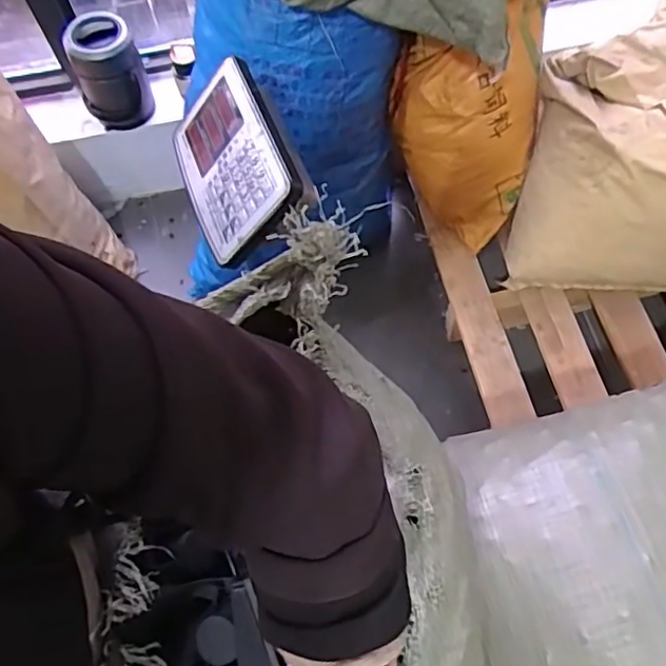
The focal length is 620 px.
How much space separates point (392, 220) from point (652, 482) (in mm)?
958

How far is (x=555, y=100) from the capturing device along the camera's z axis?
1202mm

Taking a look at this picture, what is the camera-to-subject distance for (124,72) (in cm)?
130.7

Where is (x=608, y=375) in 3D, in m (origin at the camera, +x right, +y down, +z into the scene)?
(0.577, 0.089, 1.300)

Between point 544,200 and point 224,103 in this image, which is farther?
point 544,200

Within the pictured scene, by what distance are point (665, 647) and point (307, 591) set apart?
0.536 m

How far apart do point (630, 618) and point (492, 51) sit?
2.292 feet

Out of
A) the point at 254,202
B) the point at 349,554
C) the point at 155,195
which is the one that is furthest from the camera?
the point at 155,195

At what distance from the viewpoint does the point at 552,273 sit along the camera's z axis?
1.244m

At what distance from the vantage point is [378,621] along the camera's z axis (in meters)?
0.307

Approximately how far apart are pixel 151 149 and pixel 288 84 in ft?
2.008

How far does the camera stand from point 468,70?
1.083 meters

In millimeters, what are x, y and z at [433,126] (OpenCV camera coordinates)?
(191, -392, 1181)

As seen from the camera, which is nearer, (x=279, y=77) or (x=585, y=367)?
(x=279, y=77)

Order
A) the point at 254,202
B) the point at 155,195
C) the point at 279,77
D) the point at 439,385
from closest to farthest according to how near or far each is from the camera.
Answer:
the point at 254,202 < the point at 279,77 < the point at 439,385 < the point at 155,195

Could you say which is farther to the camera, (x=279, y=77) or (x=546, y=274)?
(x=546, y=274)

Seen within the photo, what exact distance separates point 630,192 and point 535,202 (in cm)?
18.1

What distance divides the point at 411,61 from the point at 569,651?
0.952m

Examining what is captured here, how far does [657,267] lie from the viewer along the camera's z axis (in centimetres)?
122.3

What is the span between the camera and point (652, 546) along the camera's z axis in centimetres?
70.1

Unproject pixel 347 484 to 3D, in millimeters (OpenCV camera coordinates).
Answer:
(6, 69, 283)

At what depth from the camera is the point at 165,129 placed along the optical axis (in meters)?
1.459

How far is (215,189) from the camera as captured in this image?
810 millimetres
